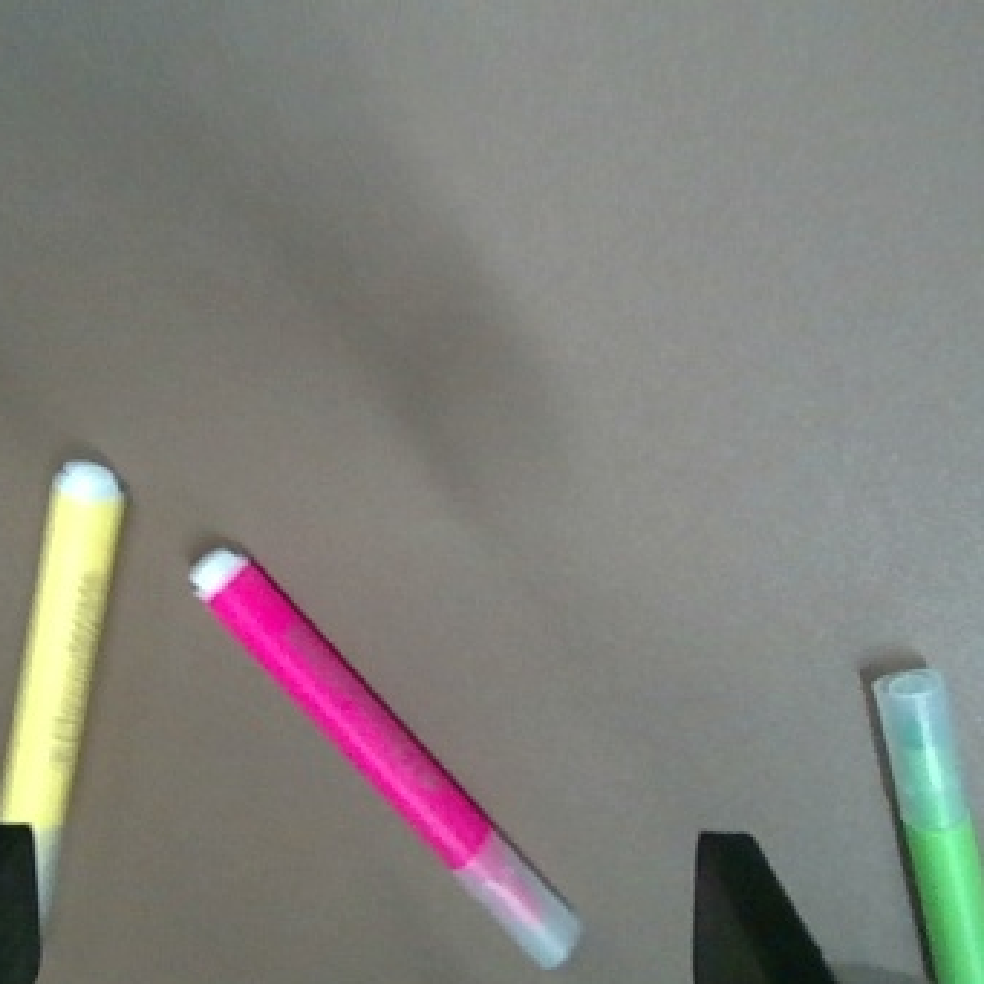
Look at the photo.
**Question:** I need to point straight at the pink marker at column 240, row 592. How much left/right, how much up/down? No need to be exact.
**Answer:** The move is 37 mm left and 25 mm up.

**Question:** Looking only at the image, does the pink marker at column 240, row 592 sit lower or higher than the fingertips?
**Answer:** The pink marker at column 240, row 592 is higher in the image.

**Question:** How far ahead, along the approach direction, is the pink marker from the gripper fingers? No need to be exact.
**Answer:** Looks like 106 mm.

